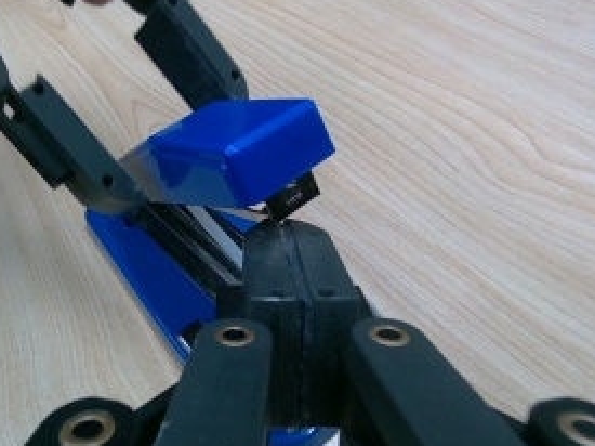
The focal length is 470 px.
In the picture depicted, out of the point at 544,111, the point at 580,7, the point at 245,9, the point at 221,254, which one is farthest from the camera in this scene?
the point at 245,9

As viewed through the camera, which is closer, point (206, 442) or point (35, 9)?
point (206, 442)

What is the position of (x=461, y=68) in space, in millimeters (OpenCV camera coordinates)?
(89, -85, 271)

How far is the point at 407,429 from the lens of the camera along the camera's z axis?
52 mm

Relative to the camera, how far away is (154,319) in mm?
162

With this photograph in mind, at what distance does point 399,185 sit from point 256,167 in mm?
143

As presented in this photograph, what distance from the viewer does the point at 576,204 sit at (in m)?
0.198

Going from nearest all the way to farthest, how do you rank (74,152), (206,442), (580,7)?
1. (206,442)
2. (74,152)
3. (580,7)

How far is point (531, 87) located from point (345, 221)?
13.3cm

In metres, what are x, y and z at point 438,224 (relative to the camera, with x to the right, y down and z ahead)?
(0.055, 0.000, 0.194)

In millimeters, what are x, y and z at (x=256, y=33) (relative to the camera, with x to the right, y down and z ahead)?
(-28, -127, 314)

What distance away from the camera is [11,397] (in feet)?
0.486

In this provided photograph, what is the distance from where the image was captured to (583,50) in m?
0.275

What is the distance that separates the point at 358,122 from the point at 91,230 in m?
0.139

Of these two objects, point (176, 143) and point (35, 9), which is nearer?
point (176, 143)

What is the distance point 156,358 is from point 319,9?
0.270 m

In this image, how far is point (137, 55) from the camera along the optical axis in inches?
12.04

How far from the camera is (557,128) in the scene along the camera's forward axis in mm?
231

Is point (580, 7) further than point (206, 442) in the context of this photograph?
Yes

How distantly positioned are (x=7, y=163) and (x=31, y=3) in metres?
0.232

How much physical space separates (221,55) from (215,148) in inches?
3.11

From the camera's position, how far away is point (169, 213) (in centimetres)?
16.5

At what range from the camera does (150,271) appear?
0.554ft
